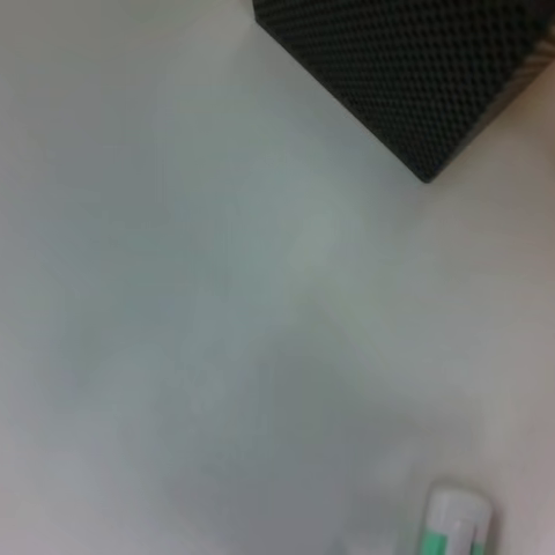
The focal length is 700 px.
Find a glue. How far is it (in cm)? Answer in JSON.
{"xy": [452, 525], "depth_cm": 19.1}
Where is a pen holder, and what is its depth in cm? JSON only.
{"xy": [399, 71], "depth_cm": 15.5}
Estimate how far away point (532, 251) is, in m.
0.198
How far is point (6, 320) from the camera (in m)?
0.205
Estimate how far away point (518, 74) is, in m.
0.127
